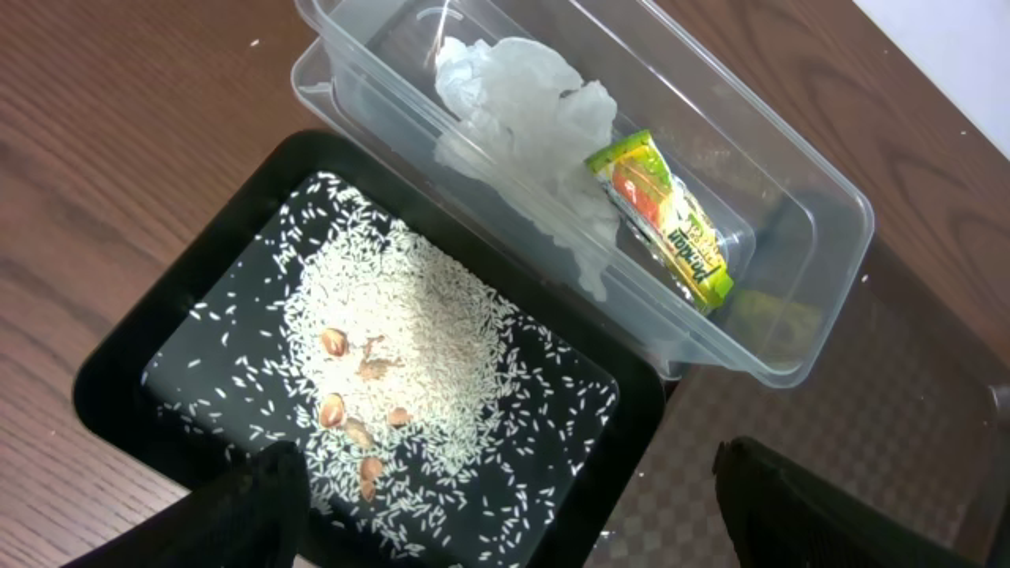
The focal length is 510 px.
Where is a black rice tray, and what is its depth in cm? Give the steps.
Location: (490, 418)
Opposite edges: (179, 262), (603, 520)
Apparent size = sqrt((603 - 179)**2 + (520 - 262)**2) = 496 px
Physical size ~ 28.5 cm
Distance from the camera = focal length * physical size / apparent size = 510 * 28.5 / 496 = 29.3 cm
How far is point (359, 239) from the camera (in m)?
0.32
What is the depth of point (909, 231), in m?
0.45
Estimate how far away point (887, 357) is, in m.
0.42
